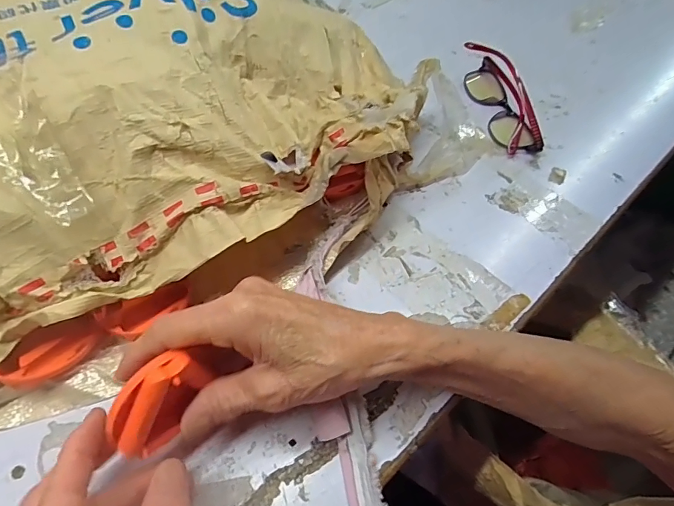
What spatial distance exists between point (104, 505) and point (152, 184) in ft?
0.570

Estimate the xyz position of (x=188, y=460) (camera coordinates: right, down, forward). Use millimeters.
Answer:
(-88, 122, 258)

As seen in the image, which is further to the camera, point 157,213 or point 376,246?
point 376,246

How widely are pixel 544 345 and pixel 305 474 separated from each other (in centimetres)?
16.3

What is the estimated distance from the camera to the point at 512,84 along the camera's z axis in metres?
0.427

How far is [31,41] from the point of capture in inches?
10.68

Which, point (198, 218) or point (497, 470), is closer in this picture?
point (198, 218)

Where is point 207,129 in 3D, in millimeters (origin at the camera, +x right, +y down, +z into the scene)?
(-81, -77, 272)

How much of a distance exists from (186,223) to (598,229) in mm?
319

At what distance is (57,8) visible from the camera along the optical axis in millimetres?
286

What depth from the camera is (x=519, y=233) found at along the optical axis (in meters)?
0.358

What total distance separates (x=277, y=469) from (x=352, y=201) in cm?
20.7

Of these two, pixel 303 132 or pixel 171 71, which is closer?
pixel 171 71

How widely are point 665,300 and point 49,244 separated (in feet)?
4.931

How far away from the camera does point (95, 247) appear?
26.4 cm

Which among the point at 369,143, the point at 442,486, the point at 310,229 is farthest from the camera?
the point at 442,486

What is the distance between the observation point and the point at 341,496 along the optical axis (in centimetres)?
24.9

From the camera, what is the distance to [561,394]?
0.256 metres

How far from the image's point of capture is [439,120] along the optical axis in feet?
1.401

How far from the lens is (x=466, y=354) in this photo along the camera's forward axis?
0.781 feet

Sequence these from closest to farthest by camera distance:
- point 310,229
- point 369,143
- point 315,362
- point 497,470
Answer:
point 315,362 → point 369,143 → point 310,229 → point 497,470

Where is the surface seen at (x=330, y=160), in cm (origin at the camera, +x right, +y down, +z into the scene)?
(-0.4, -6.5, 30.6)

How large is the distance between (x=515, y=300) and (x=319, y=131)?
0.615ft
